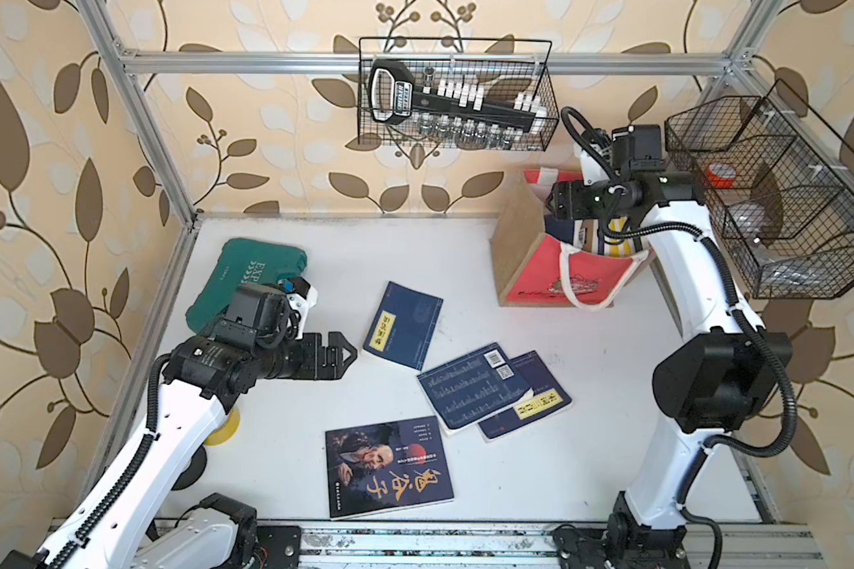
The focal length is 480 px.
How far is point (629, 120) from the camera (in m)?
1.044
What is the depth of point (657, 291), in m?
1.079
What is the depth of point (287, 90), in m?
0.992
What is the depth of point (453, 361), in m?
0.952
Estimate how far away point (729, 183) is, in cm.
83.3
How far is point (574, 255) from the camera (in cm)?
85.8
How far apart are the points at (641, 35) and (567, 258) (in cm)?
45.2
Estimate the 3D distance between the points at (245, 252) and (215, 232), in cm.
16.8
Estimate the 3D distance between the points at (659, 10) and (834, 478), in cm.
82.5
